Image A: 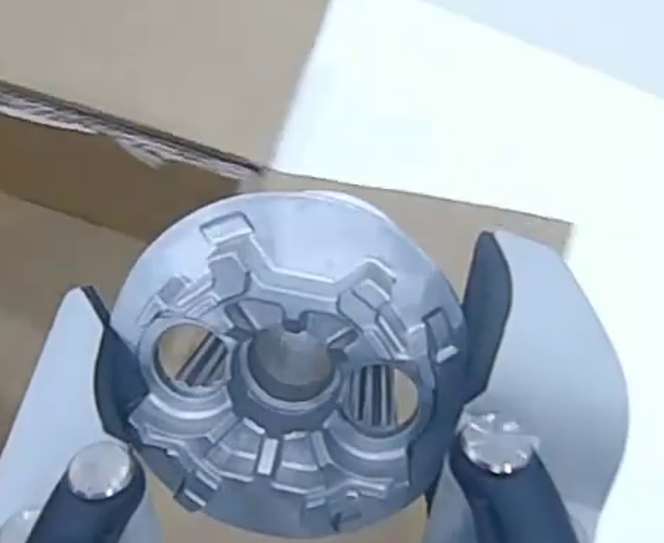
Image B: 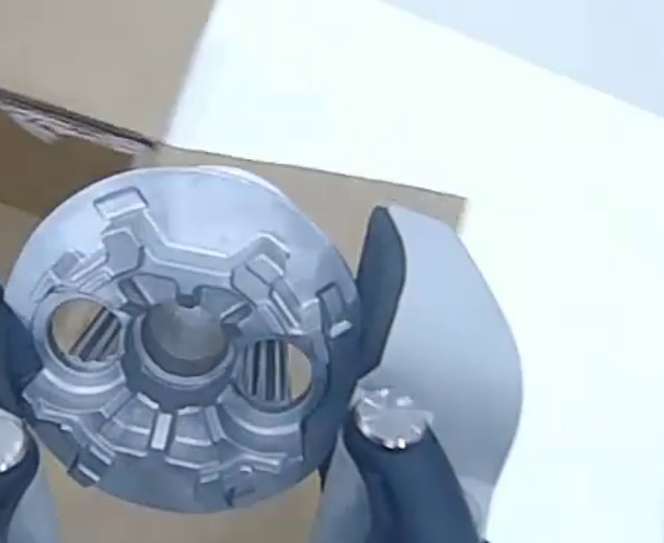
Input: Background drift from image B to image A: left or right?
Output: right
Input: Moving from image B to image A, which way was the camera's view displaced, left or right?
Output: left
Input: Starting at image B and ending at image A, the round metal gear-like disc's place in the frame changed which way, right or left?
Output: right
